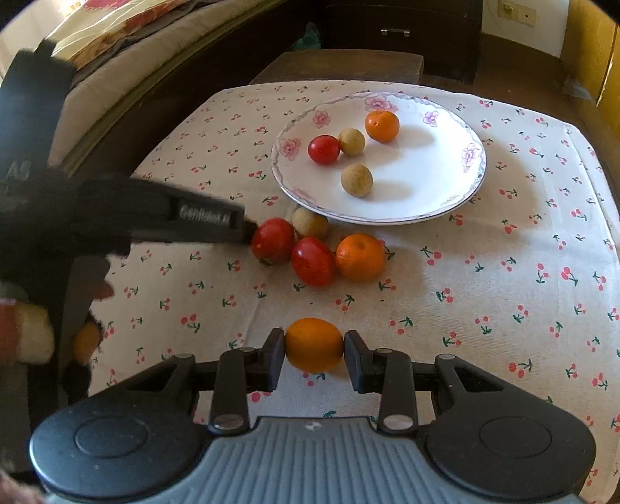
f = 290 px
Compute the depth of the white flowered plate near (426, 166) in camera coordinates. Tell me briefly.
Maybe 23.0cm.
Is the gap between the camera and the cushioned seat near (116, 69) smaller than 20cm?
no
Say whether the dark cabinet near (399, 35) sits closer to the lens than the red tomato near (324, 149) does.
no
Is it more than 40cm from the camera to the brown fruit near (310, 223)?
no
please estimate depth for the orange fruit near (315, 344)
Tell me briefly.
Roughly 13.1cm.
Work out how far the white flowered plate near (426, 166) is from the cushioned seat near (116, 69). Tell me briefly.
It's about 42.3cm.
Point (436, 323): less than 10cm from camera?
no
